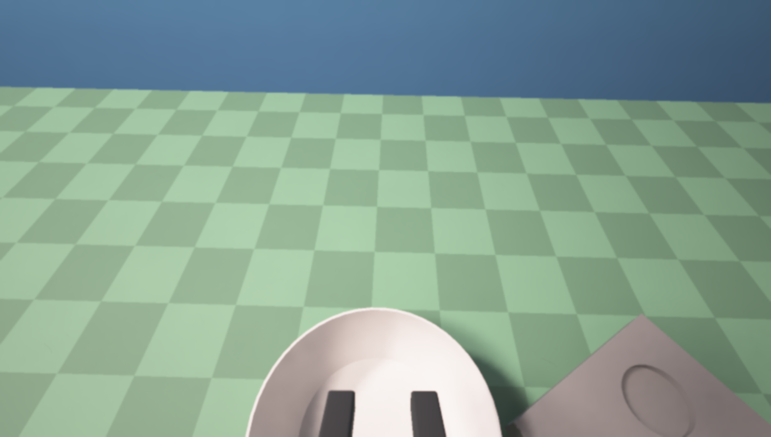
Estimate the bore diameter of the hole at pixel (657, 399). Approx. 3.7 cm
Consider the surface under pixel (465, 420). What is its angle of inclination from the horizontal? Approx. 62°
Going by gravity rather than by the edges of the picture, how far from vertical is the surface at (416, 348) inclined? Approx. 25°
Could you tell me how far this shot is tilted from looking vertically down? Approx. 40°
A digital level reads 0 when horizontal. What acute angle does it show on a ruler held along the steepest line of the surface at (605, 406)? Approx. 0°
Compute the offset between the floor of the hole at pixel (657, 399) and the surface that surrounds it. Approx. 0.5 cm
